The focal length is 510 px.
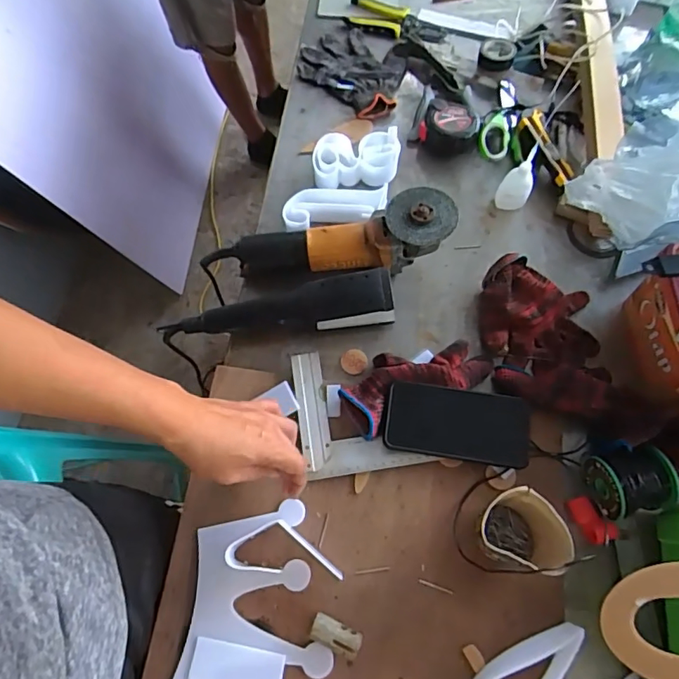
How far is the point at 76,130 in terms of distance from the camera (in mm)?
1254

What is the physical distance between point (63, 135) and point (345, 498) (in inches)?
45.09

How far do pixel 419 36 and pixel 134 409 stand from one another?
795 millimetres

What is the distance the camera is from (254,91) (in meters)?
1.697

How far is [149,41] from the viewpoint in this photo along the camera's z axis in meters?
1.278

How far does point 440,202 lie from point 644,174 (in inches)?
8.67

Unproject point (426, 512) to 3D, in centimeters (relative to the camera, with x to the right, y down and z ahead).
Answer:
(9.7, 19.3, 56.3)

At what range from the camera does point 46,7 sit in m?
1.134

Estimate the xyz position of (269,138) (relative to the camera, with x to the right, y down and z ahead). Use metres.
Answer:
(-0.225, -0.649, 1.628)

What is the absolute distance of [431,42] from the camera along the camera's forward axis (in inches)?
34.03

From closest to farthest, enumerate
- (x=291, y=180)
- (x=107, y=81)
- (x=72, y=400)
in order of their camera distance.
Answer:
(x=72, y=400), (x=291, y=180), (x=107, y=81)

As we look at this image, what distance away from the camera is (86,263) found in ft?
4.307

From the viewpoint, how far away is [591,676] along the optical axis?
51.6 centimetres

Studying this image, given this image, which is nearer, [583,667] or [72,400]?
[72,400]

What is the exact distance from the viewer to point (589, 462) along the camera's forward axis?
57.3 cm

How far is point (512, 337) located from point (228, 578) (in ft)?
1.438

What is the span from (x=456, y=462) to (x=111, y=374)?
37.9cm

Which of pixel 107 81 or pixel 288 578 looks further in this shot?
pixel 107 81

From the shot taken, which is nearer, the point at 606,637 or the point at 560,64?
the point at 606,637

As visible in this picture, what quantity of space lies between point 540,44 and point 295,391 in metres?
0.693

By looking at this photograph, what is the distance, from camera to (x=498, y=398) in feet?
1.880

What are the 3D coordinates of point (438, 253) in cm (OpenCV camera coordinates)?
(13.9, -12.1, 71.0)

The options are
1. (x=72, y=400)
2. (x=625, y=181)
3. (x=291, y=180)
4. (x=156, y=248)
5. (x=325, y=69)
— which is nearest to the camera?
(x=72, y=400)
